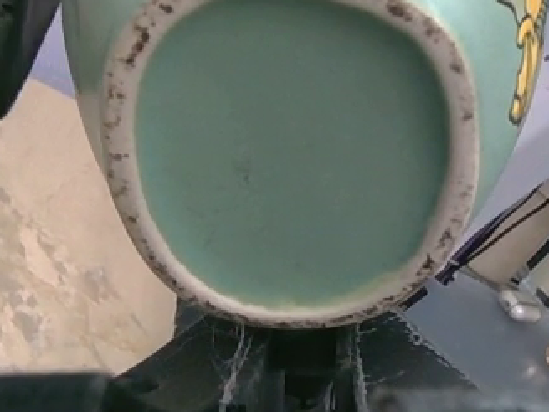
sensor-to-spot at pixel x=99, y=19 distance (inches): 3.0
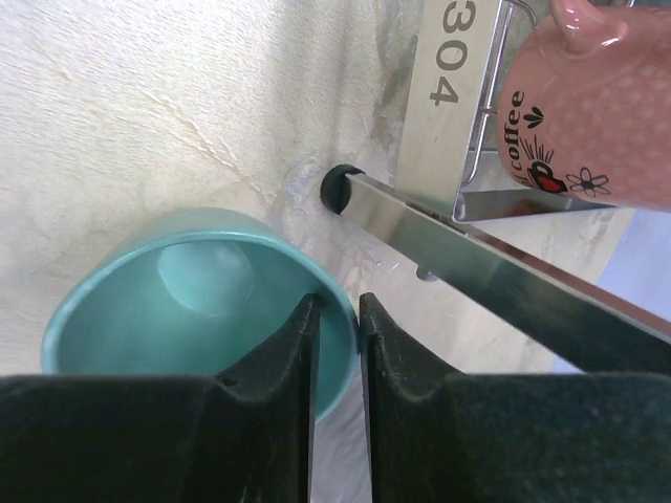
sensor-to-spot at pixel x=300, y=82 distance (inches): 6.5
